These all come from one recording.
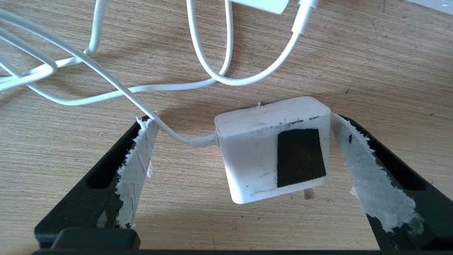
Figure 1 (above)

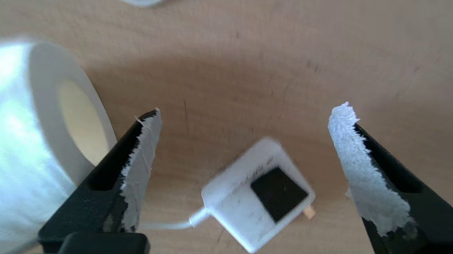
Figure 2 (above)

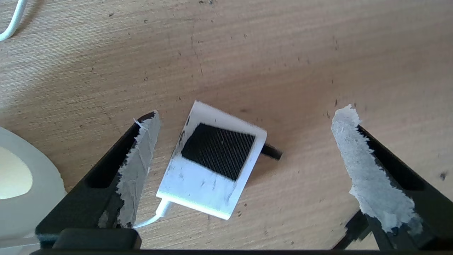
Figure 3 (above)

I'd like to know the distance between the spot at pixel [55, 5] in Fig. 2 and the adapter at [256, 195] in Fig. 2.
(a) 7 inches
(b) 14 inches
(a)
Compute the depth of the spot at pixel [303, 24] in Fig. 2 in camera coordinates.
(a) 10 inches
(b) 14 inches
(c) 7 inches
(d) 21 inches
(c)
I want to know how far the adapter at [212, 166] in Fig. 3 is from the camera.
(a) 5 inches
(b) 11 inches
(a)
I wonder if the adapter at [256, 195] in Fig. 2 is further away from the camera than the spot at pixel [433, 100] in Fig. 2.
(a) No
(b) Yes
(a)
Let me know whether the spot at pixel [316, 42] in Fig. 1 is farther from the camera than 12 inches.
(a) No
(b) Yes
(a)
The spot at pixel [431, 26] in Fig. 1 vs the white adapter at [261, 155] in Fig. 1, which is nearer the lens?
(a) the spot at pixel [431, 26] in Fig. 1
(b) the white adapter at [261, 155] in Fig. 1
(b)
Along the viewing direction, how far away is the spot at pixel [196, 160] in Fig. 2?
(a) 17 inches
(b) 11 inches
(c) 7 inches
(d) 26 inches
(c)
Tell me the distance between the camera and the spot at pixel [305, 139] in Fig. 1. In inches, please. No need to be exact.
5 inches
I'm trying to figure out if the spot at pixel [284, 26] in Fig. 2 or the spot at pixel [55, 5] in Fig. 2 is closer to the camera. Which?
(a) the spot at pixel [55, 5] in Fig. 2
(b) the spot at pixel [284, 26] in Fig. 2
(a)
